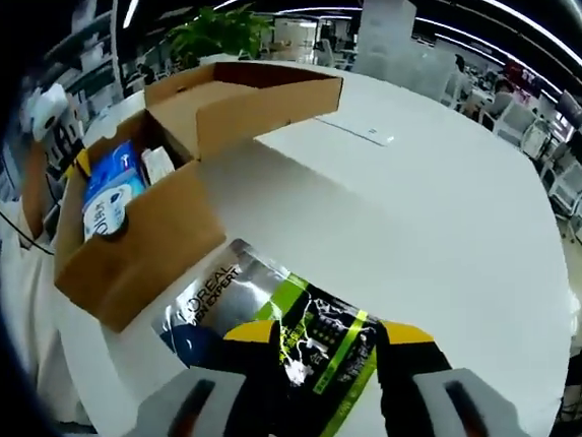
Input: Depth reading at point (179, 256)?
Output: 16.5 centimetres
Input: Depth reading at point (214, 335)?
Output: 13.8 centimetres
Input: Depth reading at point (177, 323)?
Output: 14.5 centimetres
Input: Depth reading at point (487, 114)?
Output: 132.4 centimetres
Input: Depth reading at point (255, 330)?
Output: 9.1 centimetres
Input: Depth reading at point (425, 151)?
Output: 31.2 centimetres
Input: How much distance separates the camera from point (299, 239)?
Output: 20.0 centimetres
